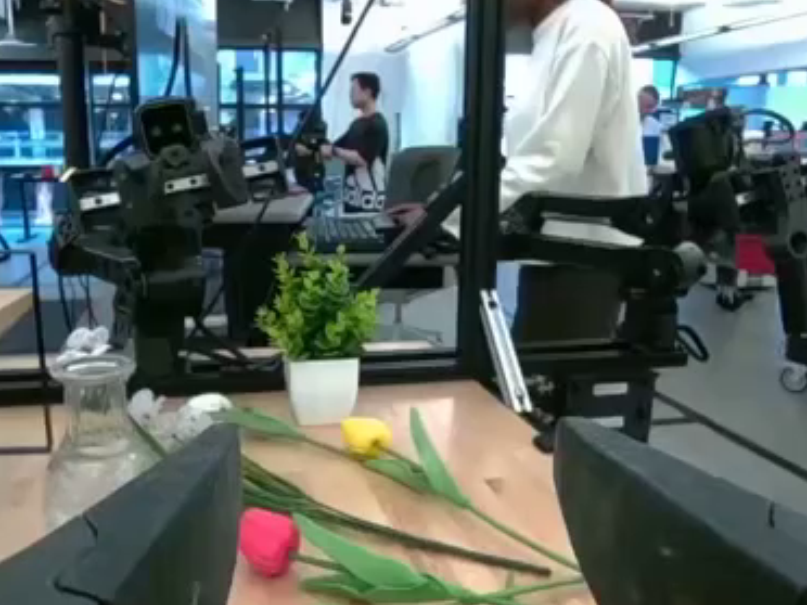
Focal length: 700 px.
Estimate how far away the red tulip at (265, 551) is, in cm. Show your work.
Actual span ≈ 3.6 cm
Edges: (259, 574), (275, 515)
Apparent span = √((275 - 259)² + (574 - 515)²) = 61 px
Depth = focal length × actual span / apparent span = 700 × 3.6 / 61 = 41.3 cm
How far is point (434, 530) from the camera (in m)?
0.49
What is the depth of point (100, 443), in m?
0.38
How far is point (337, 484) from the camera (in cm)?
55.8
